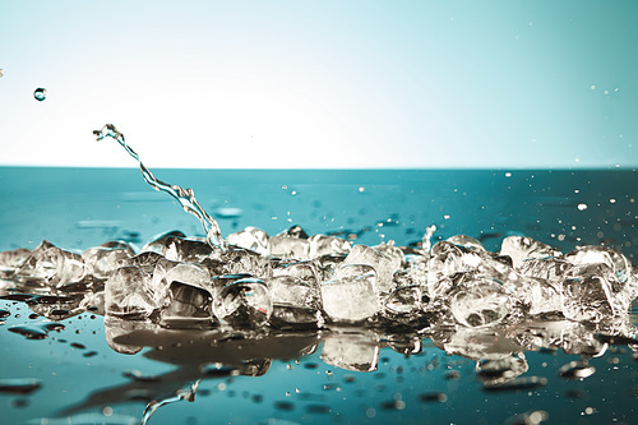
Order the splash of water @ (170, 189) and point (627, 199) by distance to the camera: which is closest? Answer in a sentence. Depth-wise, of the splash of water @ (170, 189) and point (627, 199), the nearer is the splash of water @ (170, 189).
For my depth test, please say which of the ice cube @ (51, 267) and point (181, 280) is the farther object. Answer in a sentence. Of the ice cube @ (51, 267) and point (181, 280), the one sitting further away is the ice cube @ (51, 267).
I need the actual distance from the ice cube @ (51, 267) to point (567, 26), not the on-screen one. I need it in centimetres. Answer in a sentence. Taking depth into account, the ice cube @ (51, 267) and point (567, 26) are 33.1 centimeters apart.
please estimate depth for point (266, 203)
I need it in centimetres. Answer in a sentence. The depth of point (266, 203) is 55.0 centimeters.
Quick one: depth of point (567, 26) (centimetres)? Answer in a sentence. The camera depth at point (567, 26) is 54.2 centimeters.
Point (627, 199) and the splash of water @ (170, 189): distance (centimetres)? Answer in a sentence. Point (627, 199) and the splash of water @ (170, 189) are 25.9 centimeters apart.
